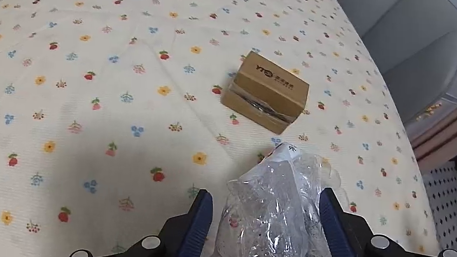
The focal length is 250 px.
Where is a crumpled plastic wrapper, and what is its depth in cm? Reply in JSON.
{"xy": [277, 230], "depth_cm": 11.4}
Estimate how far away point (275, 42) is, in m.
0.228
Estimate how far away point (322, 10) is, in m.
0.330
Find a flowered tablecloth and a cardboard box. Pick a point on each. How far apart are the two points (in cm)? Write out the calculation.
Flowered tablecloth: at (59, 52), depth ~ 12.5 cm
Cardboard box: at (266, 102), depth ~ 15.1 cm
Gap across the image ~ 14.7 cm
Depth gap = 15.1 - 12.5 = 2.6 cm
Straight-line distance = sqrt(gap across the image**2 + depth gap**2) = sqrt(14.7**2 + 2.6**2) = 14.9 cm
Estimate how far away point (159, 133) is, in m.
0.134
